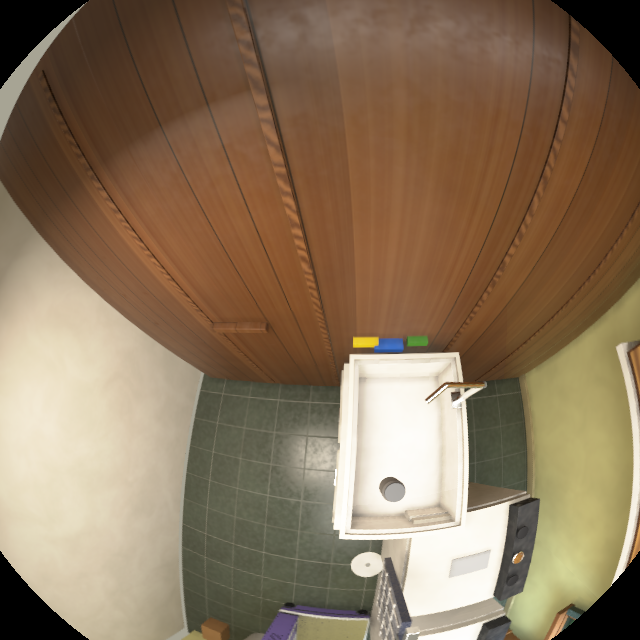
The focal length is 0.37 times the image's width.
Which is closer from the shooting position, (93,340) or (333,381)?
(93,340)

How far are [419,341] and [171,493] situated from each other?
2498 millimetres

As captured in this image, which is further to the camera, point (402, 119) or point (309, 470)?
point (309, 470)

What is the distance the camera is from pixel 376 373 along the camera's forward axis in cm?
125.6

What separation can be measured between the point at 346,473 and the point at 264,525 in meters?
1.406

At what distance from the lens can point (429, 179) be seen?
0.461m

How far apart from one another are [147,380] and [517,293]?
8.115 ft

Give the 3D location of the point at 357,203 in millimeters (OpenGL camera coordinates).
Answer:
(96, 298, -554)

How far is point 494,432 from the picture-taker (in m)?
1.585

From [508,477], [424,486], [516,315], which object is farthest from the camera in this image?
[508,477]

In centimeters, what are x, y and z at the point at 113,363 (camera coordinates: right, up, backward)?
(-147.6, -31.1, -122.8)

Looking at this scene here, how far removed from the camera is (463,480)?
29.71 inches

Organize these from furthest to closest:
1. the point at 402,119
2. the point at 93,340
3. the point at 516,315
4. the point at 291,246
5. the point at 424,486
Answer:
the point at 93,340 > the point at 424,486 > the point at 516,315 > the point at 291,246 > the point at 402,119

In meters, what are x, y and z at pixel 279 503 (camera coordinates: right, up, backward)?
(-0.345, -1.562, -1.584)

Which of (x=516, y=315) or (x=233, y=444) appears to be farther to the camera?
(x=233, y=444)

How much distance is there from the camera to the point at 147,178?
46.3cm

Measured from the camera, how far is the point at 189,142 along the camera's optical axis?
396 mm

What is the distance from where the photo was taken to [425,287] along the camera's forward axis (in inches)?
32.09

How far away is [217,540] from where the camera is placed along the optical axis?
4.553 ft

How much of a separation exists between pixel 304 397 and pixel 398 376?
1046 mm

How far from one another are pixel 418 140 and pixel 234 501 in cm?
256.6

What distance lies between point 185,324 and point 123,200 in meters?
0.849

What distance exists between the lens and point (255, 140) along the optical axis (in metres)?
0.412
